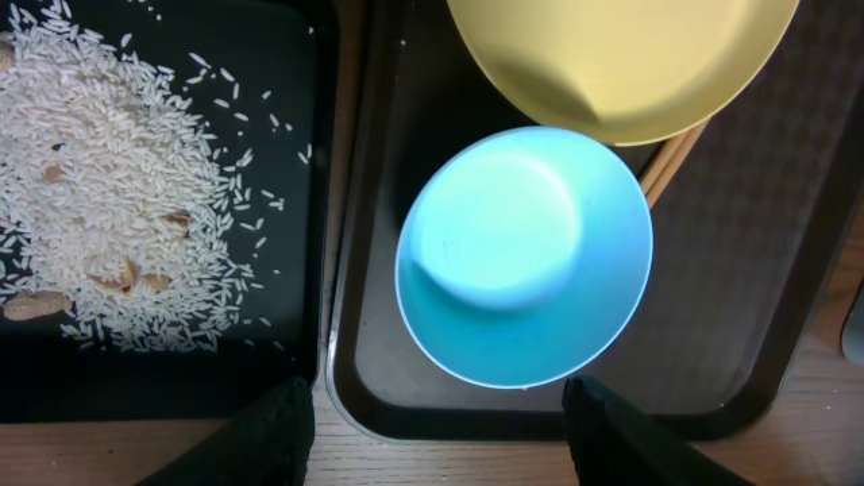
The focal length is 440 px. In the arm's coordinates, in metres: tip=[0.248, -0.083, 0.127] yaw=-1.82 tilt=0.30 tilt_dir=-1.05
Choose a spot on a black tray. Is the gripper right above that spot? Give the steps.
Black tray: at (753, 207)
Where the gripper would land: (374, 245)
Gap right in the picture ≈ 0.230 m
Gap up in the picture ≈ 0.015 m
Picture right, in the arm's axes = (cos(yaw), sin(yaw)) = (cos(-1.82), sin(-1.82)) = (-0.247, -0.969)
Picture up, in the arm's axes = (-sin(yaw), cos(yaw)) = (0.969, -0.247)
Move = gap right × picture right + gap up × picture up = 0.230 × (-0.247, -0.969) + 0.015 × (0.969, -0.247) = (-0.042, -0.227) m
Goal = tip + move = (0.248, -0.083) + (-0.042, -0.227) = (0.206, -0.310) m
Distance to move = √((-0.042)² + (-0.227)²) = 0.231 m
Lined up (within 0.02 m)? 0.231 ≥ 0.02, so no
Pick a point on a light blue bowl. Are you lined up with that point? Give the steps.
Light blue bowl: at (527, 238)
Where the gripper would land: (374, 245)
Gap right in the picture ≈ 0.081 m
Gap up in the picture ≈ 0.002 m
Picture right, in the arm's axes = (cos(yaw), sin(yaw)) = (cos(-1.82), sin(-1.82)) = (-0.247, -0.969)
Picture up, in the arm's axes = (-sin(yaw), cos(yaw)) = (0.969, -0.247)
Move = gap right × picture right + gap up × picture up = 0.081 × (-0.247, -0.969) + 0.002 × (0.969, -0.247) = (-0.018, -0.079) m
Goal = tip + move = (0.248, -0.083) + (-0.018, -0.079) = (0.230, -0.162) m
Distance to move = √((-0.018)² + (-0.079)²) = 0.081 m
Lined up (within 0.02 m)? 0.081 ≥ 0.02, so no
